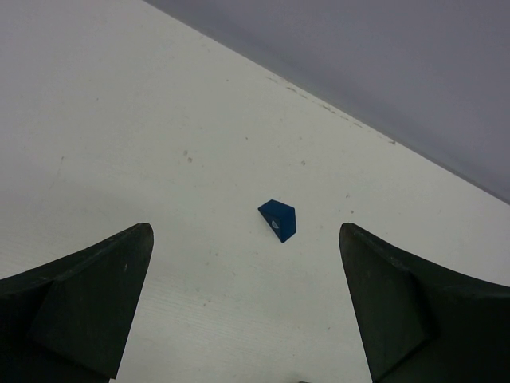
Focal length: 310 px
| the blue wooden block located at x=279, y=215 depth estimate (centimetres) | 39.8 |
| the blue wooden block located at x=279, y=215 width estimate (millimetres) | 37 |
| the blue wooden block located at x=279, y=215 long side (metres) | 0.055 |
